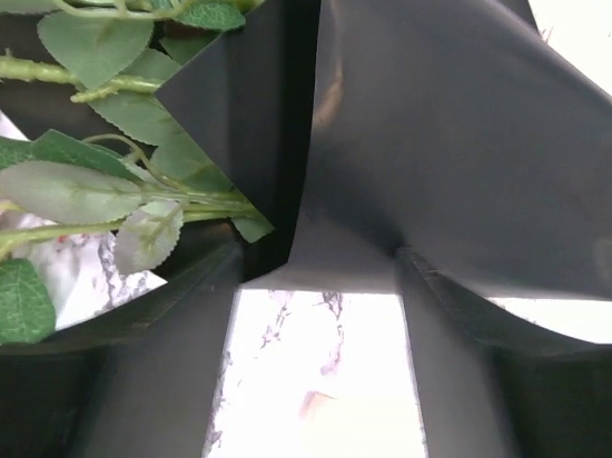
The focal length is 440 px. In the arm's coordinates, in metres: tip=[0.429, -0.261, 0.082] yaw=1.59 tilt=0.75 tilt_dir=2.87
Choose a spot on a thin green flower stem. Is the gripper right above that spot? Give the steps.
Thin green flower stem: at (0, 67)
Going straight down, the gripper lands at: (316, 254)
Gap right in the image ~ -0.099 m
Gap up in the image ~ 0.063 m
Image right, in the arm's axes = (cos(yaw), sin(yaw)) = (cos(1.59), sin(1.59)) = (-0.019, 1.000)
Image up, in the arm's axes = (-sin(yaw), cos(yaw)) = (-1.000, -0.019)
Move = gap right * image right + gap up * image up = -0.099 * (-0.019, 1.000) + 0.063 * (-1.000, -0.019) = (-0.061, -0.100) m
Target = tip + move = (0.429, -0.261) + (-0.061, -0.100) = (0.368, -0.361) m
Distance to move = sqrt((-0.061)**2 + (-0.100)**2) = 0.117 m
Lined up (within 0.02 m)? 0.117 >= 0.02, so no
